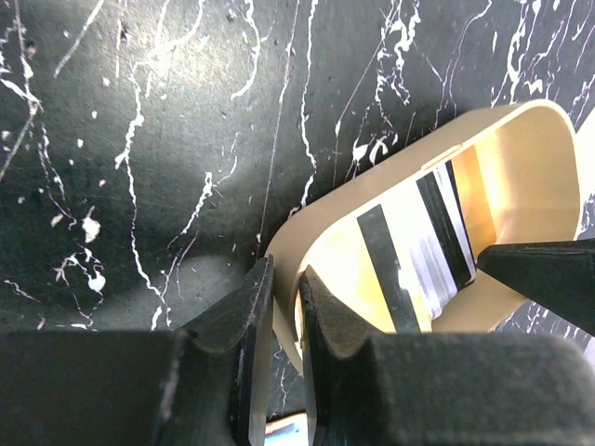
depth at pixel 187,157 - 5.5 inches
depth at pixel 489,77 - 8.4 inches
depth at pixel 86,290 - 5.4 inches
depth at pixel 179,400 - 1.5 inches
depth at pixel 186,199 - 5.7 inches
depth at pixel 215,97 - 5.4 inches
